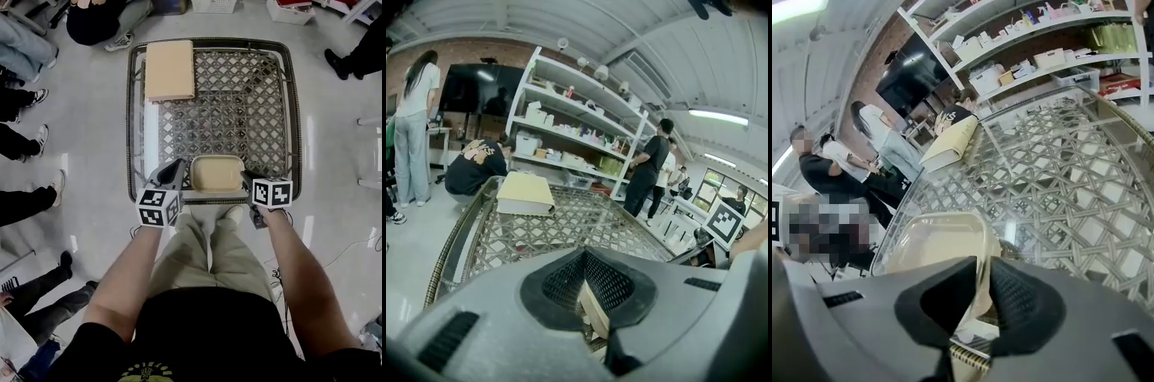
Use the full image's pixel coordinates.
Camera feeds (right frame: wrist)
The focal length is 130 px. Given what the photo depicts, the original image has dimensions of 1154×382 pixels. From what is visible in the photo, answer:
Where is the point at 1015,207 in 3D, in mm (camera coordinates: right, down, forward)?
(75, 25, 176)

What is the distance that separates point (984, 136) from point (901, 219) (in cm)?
34.7

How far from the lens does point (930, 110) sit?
5.872 feet

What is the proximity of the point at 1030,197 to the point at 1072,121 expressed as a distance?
0.655 ft

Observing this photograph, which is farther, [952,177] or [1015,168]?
[952,177]

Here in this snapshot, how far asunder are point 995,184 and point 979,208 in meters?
0.055

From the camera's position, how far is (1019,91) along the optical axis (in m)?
1.406

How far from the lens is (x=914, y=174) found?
179.5 cm

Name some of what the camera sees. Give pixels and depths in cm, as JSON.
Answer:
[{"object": "container", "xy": [934, 239], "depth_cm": 17.1}]

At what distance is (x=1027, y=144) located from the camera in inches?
9.32

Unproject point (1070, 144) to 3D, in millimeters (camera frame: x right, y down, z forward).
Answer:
(180, -81, 169)

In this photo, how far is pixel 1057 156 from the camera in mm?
176

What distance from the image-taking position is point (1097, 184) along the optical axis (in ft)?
0.368

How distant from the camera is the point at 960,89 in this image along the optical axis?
3.898 feet

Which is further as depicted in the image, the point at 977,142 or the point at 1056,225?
the point at 977,142

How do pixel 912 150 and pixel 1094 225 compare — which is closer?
pixel 1094 225

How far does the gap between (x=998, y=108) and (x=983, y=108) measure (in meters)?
0.234

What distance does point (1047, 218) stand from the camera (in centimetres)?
13.8
